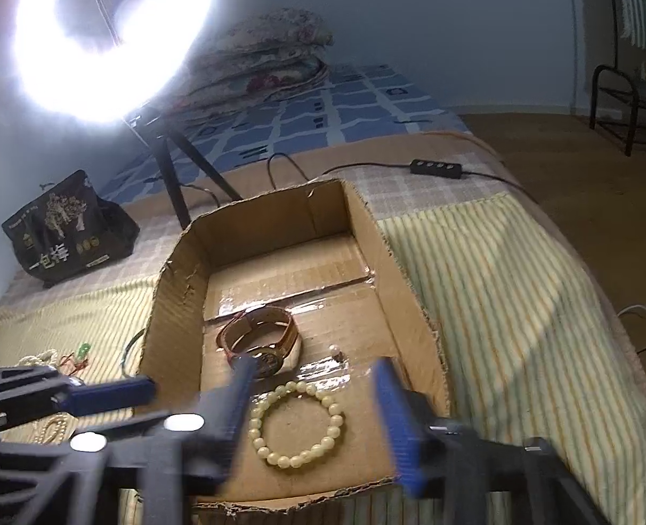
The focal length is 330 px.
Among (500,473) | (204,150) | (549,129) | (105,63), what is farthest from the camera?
(549,129)

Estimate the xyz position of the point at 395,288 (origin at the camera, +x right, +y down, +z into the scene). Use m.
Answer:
(0.048, 0.017, 0.212)

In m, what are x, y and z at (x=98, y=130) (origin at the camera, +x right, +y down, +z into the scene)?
(-0.735, -0.446, 0.836)

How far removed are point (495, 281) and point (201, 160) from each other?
1.269ft

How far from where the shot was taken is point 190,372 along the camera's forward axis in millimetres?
231

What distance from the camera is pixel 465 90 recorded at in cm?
142.8

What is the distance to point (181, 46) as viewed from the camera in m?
0.282

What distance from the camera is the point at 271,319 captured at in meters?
0.264

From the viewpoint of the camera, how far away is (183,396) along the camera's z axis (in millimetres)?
208

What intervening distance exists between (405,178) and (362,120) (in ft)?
1.114

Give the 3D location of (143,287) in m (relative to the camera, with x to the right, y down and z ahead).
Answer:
(-0.215, 0.028, 0.351)

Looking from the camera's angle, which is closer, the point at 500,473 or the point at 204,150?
the point at 500,473

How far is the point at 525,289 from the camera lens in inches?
9.17

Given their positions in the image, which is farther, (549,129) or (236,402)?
(549,129)

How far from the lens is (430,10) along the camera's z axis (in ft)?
3.799

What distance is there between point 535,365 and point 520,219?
165 mm

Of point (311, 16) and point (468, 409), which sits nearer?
point (468, 409)

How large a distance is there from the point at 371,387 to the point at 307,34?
1034 mm

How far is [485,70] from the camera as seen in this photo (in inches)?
52.64

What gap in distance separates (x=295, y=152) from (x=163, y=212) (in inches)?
10.44

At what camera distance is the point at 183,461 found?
0.205 ft

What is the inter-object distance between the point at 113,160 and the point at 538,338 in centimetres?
119.8

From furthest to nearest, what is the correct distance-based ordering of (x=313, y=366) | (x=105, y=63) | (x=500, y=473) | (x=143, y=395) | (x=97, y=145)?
(x=97, y=145) > (x=105, y=63) > (x=313, y=366) > (x=143, y=395) > (x=500, y=473)
